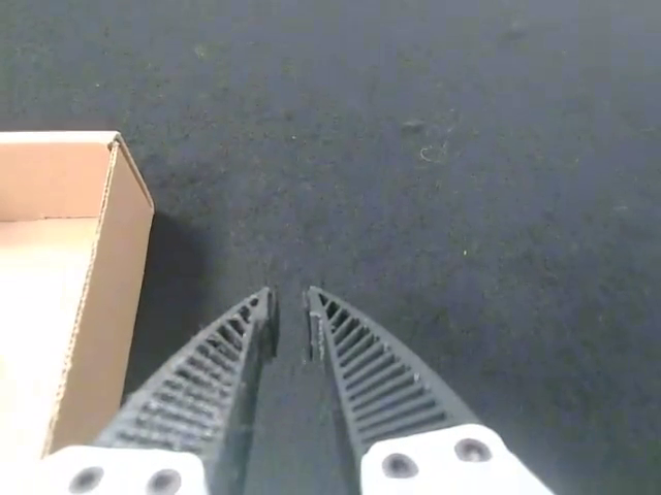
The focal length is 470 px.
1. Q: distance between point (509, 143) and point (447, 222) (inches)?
2.4 inches
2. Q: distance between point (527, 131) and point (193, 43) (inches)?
8.0 inches
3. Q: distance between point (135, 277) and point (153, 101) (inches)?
4.6 inches
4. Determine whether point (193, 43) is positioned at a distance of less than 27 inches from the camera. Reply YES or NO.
YES.
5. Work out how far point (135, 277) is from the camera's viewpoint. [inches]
That's 7.8 inches.
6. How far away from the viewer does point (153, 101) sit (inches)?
Depth: 10.4 inches.
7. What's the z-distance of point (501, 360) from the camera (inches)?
The depth is 7.4 inches.
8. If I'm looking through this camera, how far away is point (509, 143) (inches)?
Looks like 9.7 inches.
